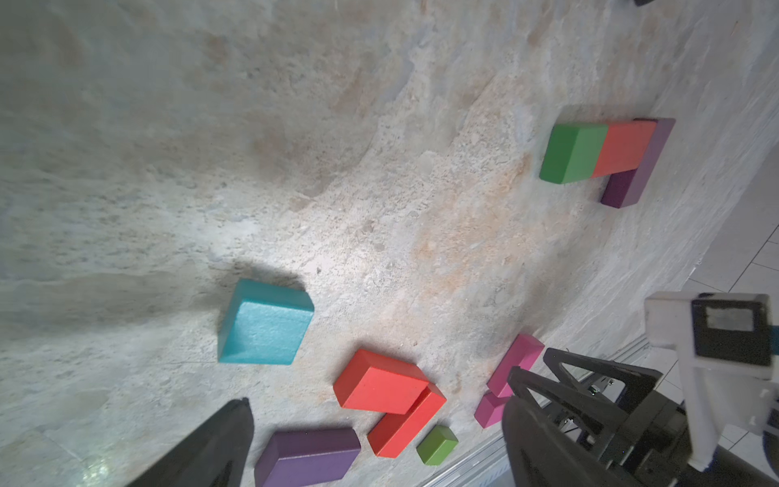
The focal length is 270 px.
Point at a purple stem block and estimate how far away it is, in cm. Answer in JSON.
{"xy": [312, 457], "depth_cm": 15.9}
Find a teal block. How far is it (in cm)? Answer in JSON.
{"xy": [269, 317], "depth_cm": 10.7}
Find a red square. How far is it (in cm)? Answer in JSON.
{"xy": [629, 136], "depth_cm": 17.2}
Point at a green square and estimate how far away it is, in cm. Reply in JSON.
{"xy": [574, 146], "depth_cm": 15.1}
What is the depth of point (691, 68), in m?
0.20
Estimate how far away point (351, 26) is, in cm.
9.2
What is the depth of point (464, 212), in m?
0.15
